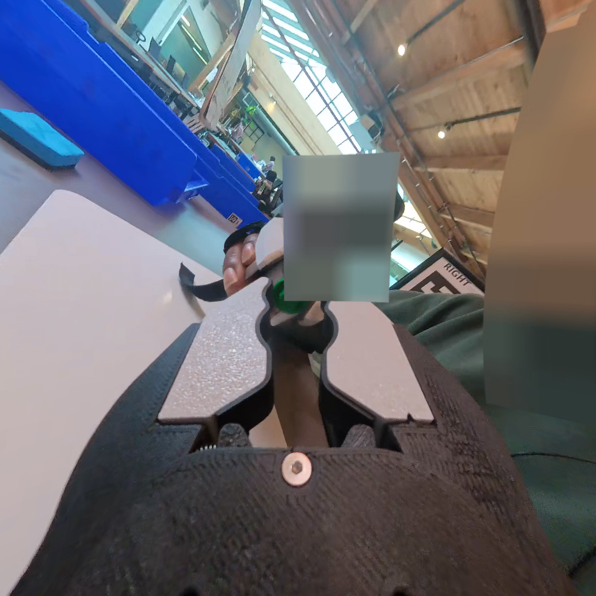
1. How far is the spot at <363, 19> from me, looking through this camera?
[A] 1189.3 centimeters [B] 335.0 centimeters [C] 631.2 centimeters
[B] 335.0 centimeters
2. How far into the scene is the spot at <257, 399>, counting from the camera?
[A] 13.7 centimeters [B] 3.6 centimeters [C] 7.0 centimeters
[C] 7.0 centimeters
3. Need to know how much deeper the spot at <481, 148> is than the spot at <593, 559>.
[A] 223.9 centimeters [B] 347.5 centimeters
[B] 347.5 centimeters
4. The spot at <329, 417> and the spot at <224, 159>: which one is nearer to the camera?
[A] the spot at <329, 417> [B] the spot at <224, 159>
[A] the spot at <329, 417>
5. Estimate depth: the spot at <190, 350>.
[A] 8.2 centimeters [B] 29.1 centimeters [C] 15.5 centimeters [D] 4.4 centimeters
[A] 8.2 centimeters
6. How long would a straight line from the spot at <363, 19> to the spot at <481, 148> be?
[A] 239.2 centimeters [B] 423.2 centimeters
[A] 239.2 centimeters
